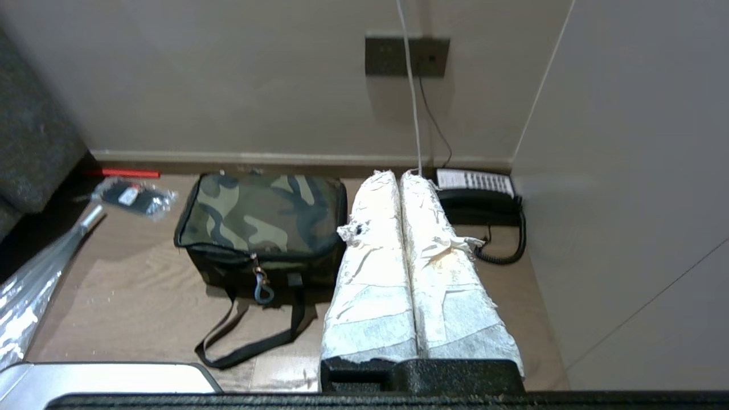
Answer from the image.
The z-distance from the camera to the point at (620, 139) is 55.8 centimetres.
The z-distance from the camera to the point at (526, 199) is 91.3 centimetres.
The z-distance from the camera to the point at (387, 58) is 78.6 centimetres.
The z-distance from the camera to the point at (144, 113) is 91.8 centimetres.
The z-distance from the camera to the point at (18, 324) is 74.7 centimetres.
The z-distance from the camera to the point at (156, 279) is 84.2 centimetres.
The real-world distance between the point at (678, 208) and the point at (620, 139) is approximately 15.4 centimetres.
